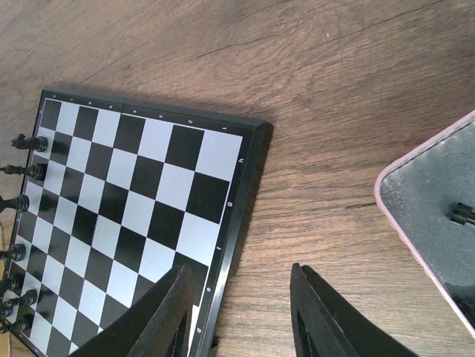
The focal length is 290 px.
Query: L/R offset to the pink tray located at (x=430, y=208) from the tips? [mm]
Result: Right: 107 mm.
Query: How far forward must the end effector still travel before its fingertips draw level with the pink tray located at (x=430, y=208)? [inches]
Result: 2.7 in.
